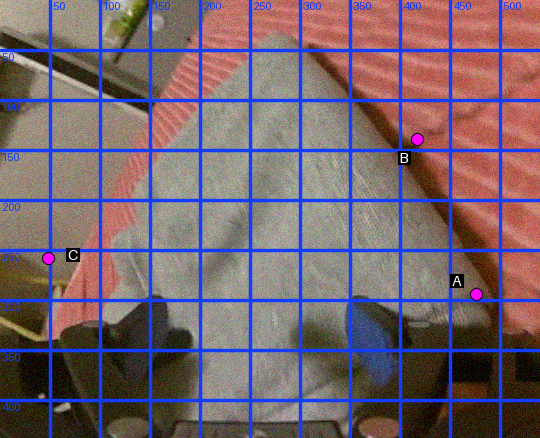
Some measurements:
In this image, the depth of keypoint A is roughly 0.5 feet.
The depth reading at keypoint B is 0.7 feet.
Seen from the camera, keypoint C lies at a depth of 7.0 feet.
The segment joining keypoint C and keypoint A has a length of 7.8 feet.
